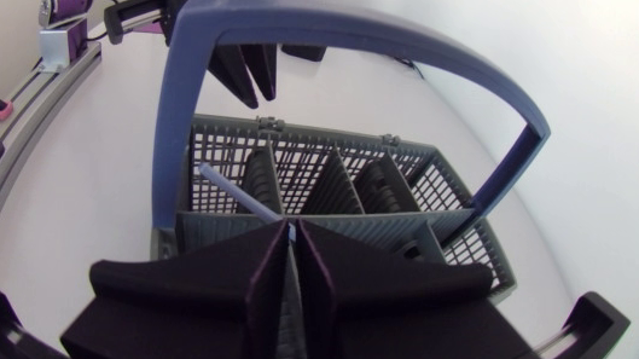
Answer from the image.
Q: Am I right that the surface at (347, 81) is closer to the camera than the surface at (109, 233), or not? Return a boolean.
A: False
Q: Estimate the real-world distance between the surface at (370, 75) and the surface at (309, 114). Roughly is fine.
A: The distance from the surface at (370, 75) to the surface at (309, 114) is 324 mm.
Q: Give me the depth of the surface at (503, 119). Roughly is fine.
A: Relative to the camera, the surface at (503, 119) sits at a depth of 589 mm.
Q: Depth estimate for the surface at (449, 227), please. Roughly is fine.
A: The distance from the camera to the surface at (449, 227) is 205 mm.
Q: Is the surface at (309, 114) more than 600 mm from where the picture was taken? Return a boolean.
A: False
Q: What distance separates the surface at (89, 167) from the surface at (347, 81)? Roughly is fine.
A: The surface at (347, 81) lies at a distance from the surface at (89, 167) of about 523 mm.
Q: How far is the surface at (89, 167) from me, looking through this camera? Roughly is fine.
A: Seen from the camera, the surface at (89, 167) lies at a depth of 217 mm.
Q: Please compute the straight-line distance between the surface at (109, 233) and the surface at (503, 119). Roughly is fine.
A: The 3D distance between the surface at (109, 233) and the surface at (503, 119) comes to 801 mm.
